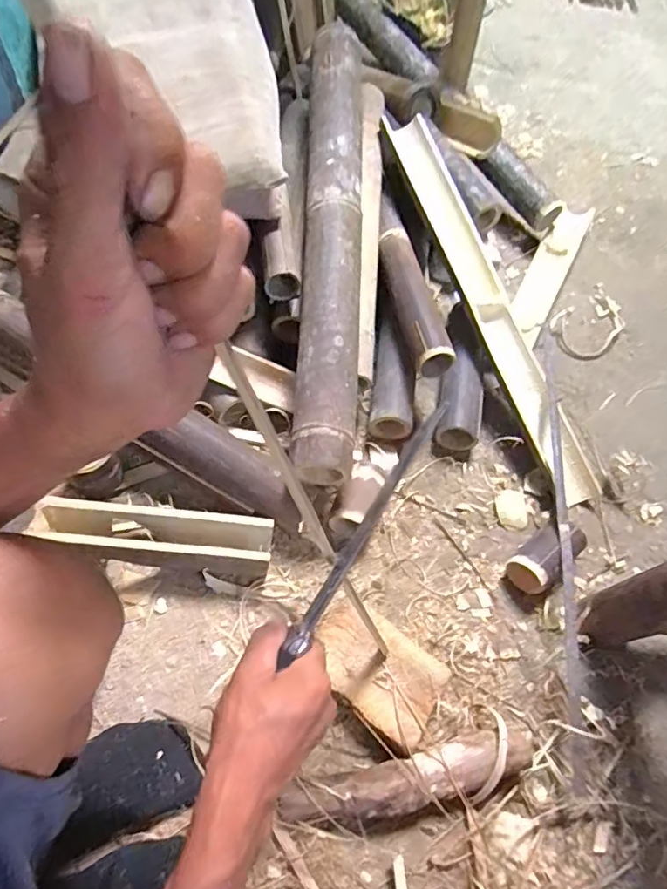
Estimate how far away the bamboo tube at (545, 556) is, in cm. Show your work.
Edges: (573, 525), (518, 591)
True size: about 11.8 cm
Size in pixels = sqrt((573 - 518)^2 + (591 - 525)^2) = 86 px
Focal length: about 540 px
Depth = focal length * true size / size in pixels = 540 * 11.8 / 86 = 74.1 cm
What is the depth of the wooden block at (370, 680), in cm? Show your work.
Edges: (319, 626), (433, 714)
True size: about 18.0 cm
Size in pixels = sqrt((433 - 319)^2 + (714 - 626)^2) = 144 px
Depth = focal length * true size / size in pixels = 540 * 18.0 / 144 = 67.5 cm
